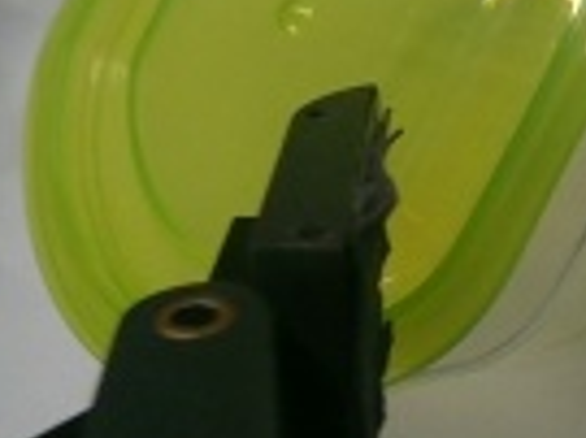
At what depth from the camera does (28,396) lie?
0.232 m

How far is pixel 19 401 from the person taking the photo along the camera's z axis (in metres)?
0.233

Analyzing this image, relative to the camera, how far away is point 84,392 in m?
0.221

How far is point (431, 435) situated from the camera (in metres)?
0.167

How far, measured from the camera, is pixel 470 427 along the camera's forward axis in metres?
0.163

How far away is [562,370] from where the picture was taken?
156 millimetres
